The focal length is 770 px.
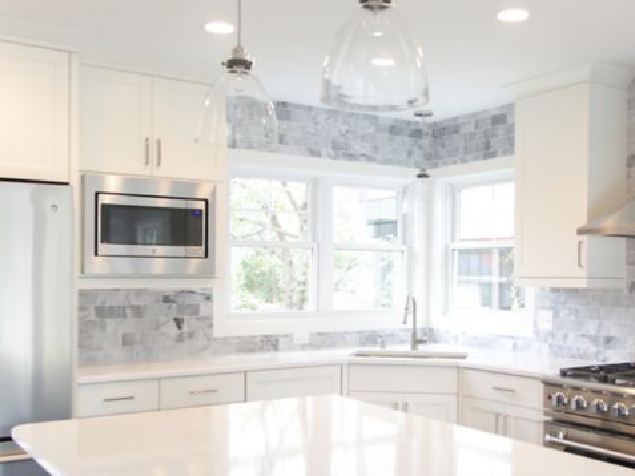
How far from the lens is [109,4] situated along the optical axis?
328 cm

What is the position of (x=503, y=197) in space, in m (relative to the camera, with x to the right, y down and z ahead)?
(1.25, -0.27, 5.08)

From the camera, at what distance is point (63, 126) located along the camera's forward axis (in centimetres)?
365

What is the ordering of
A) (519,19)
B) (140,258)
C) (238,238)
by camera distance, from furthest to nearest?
(238,238), (140,258), (519,19)

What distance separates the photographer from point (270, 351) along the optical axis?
476 centimetres

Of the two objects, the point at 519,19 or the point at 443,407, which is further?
the point at 443,407

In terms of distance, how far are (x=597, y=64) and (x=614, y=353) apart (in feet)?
5.08

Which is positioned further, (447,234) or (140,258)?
(447,234)

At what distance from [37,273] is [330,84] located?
2.18 m

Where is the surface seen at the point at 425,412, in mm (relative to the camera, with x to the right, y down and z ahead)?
(621, 1009, 4326)

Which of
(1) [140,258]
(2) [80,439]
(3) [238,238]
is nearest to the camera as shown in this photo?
(2) [80,439]

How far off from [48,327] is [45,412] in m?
0.38

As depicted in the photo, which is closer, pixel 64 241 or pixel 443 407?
pixel 64 241

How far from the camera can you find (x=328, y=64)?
1.78m

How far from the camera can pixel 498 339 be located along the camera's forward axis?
4.87 m

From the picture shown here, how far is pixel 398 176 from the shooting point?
5383mm

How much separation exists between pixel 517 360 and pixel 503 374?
0.31 metres

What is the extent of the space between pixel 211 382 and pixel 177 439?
5.45 feet

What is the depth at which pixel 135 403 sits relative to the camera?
374 cm

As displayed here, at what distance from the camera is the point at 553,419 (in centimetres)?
361

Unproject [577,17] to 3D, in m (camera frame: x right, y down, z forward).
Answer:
(1.11, -0.94, 3.26)

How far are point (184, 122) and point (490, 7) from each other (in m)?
1.75

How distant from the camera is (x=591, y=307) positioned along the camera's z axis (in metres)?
4.24
